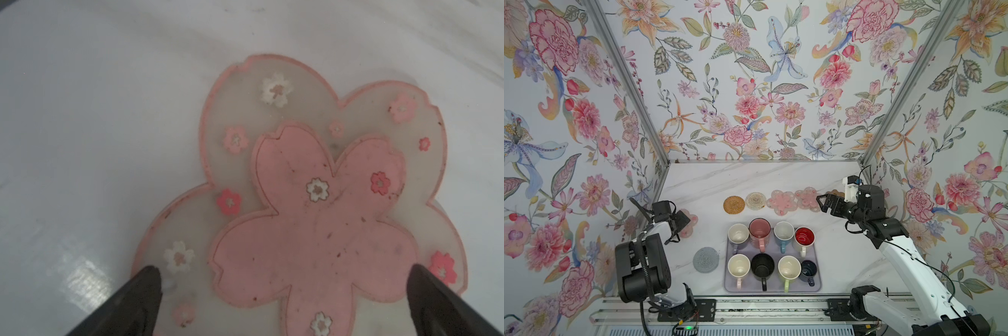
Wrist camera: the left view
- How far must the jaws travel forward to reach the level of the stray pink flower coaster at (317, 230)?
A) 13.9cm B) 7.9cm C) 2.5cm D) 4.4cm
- C
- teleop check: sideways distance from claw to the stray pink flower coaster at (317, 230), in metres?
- 0.016m to the right
